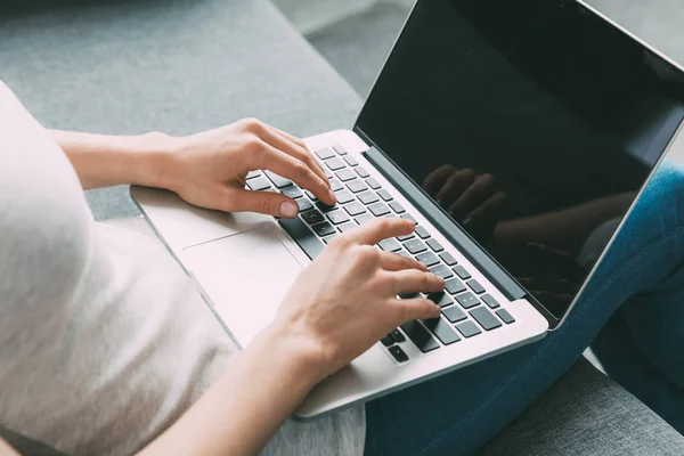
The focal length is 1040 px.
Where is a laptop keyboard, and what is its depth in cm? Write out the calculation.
Pixel: (416, 244)
Opposite edges: (254, 171), (482, 333)
Apparent span = √((482 − 254)² + (333 − 171)²) = 280 px
Real span ≈ 23.8 cm
Distance = focal length × real span / apparent span = 1040 × 23.8 / 280 = 88.4 cm
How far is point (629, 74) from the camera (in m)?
0.809
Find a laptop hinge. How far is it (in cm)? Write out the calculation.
Pixel: (445, 222)
Opposite edges: (353, 129), (527, 298)
Apparent span = √((527 − 353)² + (298 − 129)²) = 243 px
Real span ≈ 21.0 cm
Distance = focal length × real span / apparent span = 1040 × 21.0 / 243 = 89.9 cm
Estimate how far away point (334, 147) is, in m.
0.979
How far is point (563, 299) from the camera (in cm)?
83.0
